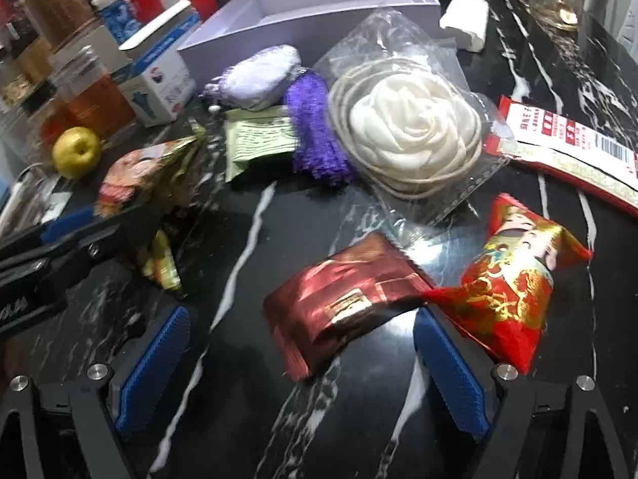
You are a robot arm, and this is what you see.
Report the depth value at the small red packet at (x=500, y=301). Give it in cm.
In this image, the depth of the small red packet at (x=500, y=301) is roughly 8.4 cm.

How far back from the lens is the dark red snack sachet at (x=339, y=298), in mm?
Relative to the camera, the dark red snack sachet at (x=339, y=298) sits at a depth of 119 mm.

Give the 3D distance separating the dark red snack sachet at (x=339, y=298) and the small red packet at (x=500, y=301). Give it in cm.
The distance separating the dark red snack sachet at (x=339, y=298) and the small red packet at (x=500, y=301) is roughly 6.1 cm.

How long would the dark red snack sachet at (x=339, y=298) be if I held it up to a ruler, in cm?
From one end to the other, the dark red snack sachet at (x=339, y=298) is roughly 6.6 cm.

